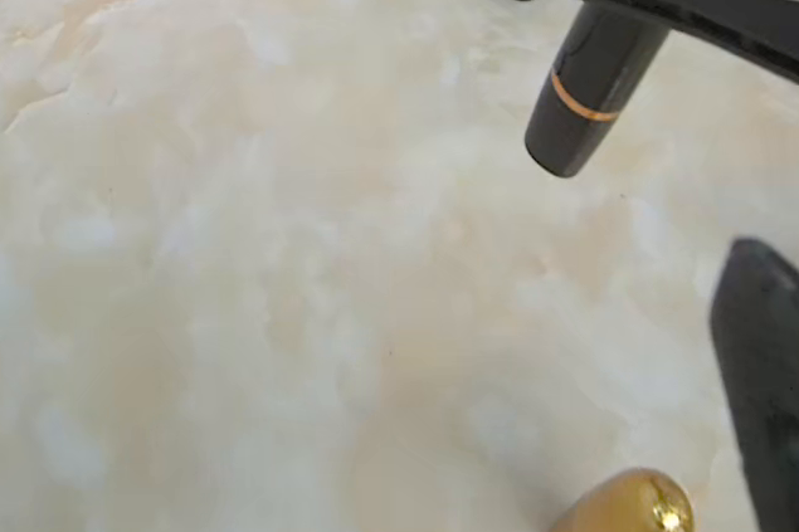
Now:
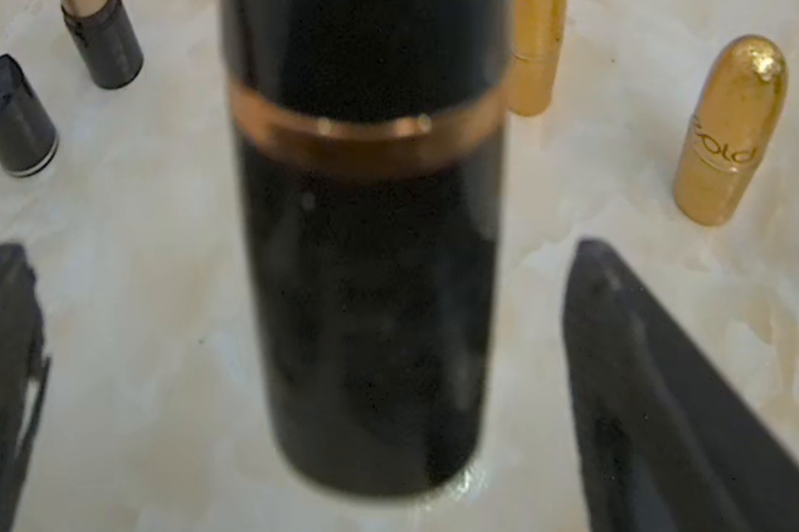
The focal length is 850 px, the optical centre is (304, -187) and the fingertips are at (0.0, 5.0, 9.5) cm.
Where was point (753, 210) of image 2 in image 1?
out of view
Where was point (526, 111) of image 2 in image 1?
out of view
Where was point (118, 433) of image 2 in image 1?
[545, 216]
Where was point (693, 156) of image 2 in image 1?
out of view
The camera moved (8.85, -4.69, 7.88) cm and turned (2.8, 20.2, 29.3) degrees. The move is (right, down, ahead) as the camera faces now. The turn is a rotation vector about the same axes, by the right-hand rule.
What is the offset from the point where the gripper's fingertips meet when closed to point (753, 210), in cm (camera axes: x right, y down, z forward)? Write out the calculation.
Match in image 1: out of view, so can't triangulate
Depth by eye ≈ 25.6 cm
Right of the camera ≈ 13.5 cm
Down from the camera ≈ 11.3 cm
From the fingertips = (right, down, depth) - fingertips = (13.5, 11.3, 25.6) - (0.0, 5.0, 9.5) = (13.5, 6.3, 16.1) cm
Would closing now pinch that exact spot? no
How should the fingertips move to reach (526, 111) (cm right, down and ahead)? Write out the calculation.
Match in image 1: out of view, so can't triangulate
Depth by eye ≈ 28.4 cm
Right of the camera ≈ 7.4 cm
Down from the camera ≈ 9.4 cm
From the fingertips = (right, down, depth) - fingertips = (7.4, 9.4, 28.4) - (0.0, 5.0, 9.5) = (7.4, 4.4, 18.9) cm
Would closing now pinch that exact spot? no
